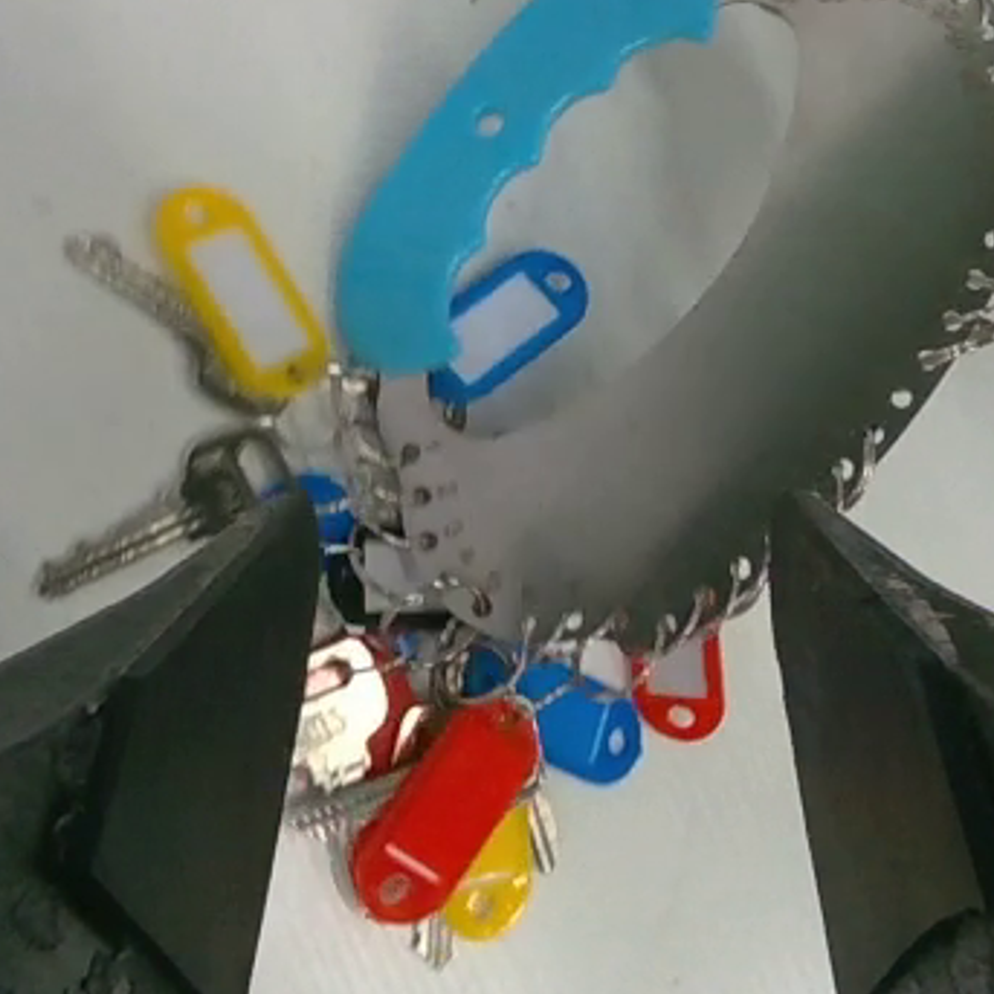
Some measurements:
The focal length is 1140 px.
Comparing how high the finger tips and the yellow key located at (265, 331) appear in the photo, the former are lower.
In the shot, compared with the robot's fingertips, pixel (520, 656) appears lower.
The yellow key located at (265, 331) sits 11.0 cm from the gripper's fingertips.
